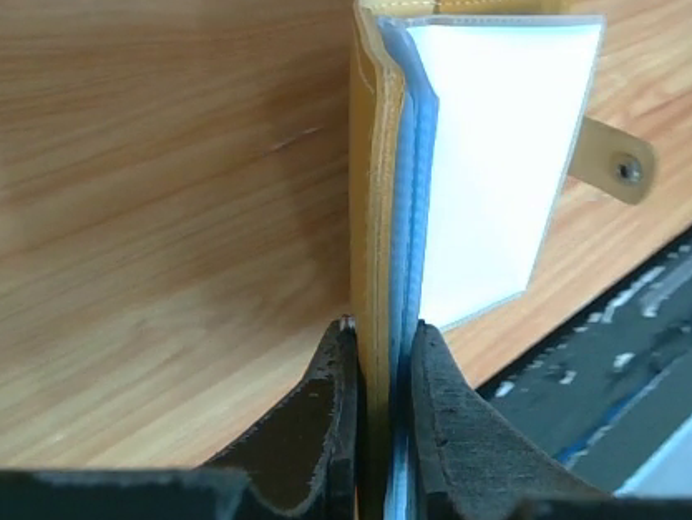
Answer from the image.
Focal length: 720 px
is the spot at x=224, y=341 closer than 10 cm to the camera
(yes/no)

no

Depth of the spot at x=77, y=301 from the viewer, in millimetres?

162

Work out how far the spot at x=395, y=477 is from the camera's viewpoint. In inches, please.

4.6

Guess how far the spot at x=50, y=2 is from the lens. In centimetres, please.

14.0

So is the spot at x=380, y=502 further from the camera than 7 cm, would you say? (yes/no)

yes

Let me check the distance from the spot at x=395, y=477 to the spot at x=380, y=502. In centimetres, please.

0.6

